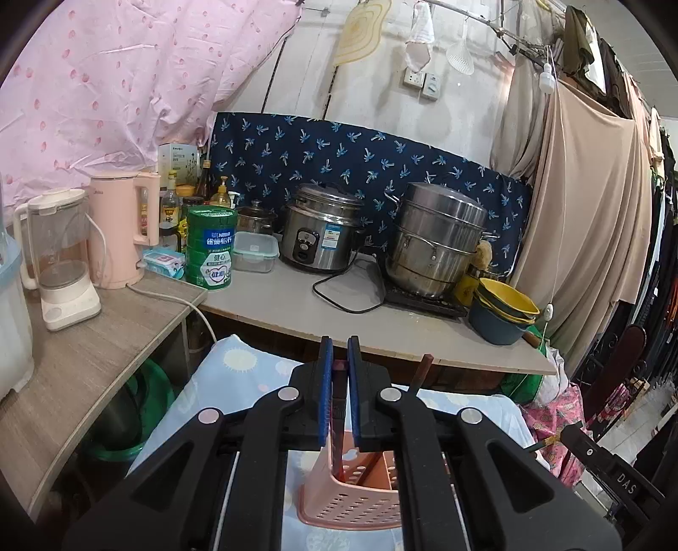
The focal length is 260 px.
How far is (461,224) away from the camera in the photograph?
665 millimetres

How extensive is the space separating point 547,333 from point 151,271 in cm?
166.7

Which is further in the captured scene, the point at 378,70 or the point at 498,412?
the point at 378,70

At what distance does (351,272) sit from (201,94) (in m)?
0.887

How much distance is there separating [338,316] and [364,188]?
1.902ft

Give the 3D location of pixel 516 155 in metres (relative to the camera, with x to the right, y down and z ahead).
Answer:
(0.804, -0.543, 0.895)

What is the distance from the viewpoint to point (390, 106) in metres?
0.954

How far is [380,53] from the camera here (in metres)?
0.850

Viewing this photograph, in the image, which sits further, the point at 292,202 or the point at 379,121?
the point at 379,121

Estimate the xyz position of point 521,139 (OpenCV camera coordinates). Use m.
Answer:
(0.821, -0.612, 0.846)

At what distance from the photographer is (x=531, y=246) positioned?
89.9 centimetres

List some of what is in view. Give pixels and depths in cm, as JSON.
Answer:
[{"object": "red chopstick", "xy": [338, 424], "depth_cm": 11.5}]

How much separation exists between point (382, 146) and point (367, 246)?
1.394ft

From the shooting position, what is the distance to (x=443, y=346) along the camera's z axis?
2.011 feet

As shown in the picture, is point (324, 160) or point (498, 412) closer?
point (498, 412)

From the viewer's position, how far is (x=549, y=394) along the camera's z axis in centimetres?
65.7

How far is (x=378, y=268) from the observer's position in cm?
98.1

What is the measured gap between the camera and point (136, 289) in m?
0.430
